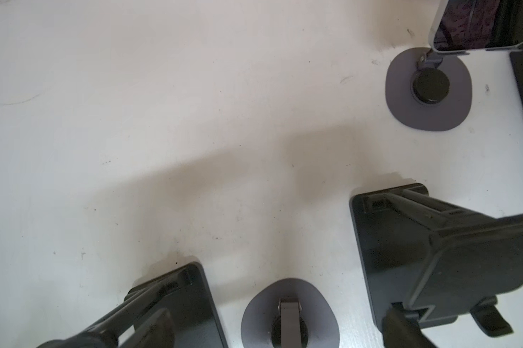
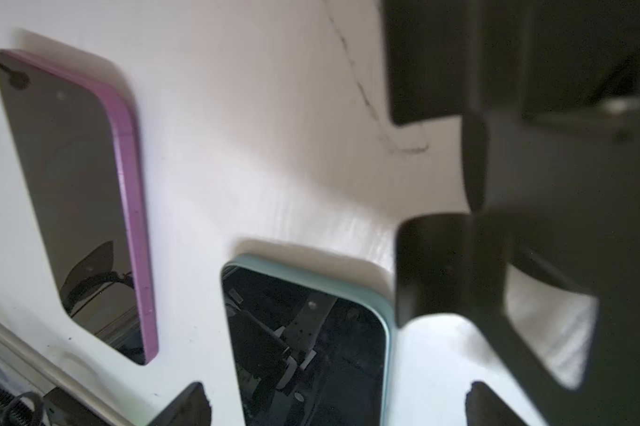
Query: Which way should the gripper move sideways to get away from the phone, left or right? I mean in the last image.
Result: Right.
